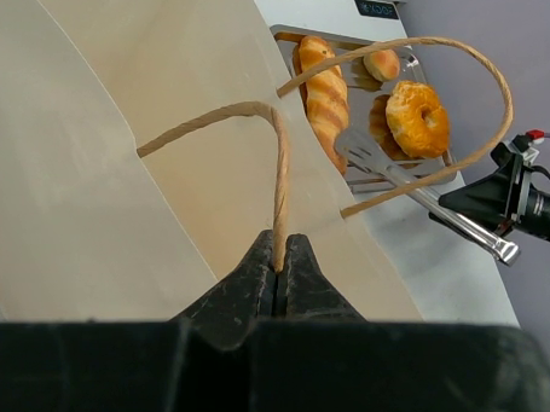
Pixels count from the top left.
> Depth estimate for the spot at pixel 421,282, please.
702 mm
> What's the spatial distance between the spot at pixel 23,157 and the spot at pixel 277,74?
131 mm
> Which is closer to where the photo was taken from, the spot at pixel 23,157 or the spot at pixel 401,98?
the spot at pixel 23,157
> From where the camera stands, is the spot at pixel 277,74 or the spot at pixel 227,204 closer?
the spot at pixel 277,74
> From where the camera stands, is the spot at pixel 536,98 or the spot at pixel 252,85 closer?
the spot at pixel 252,85
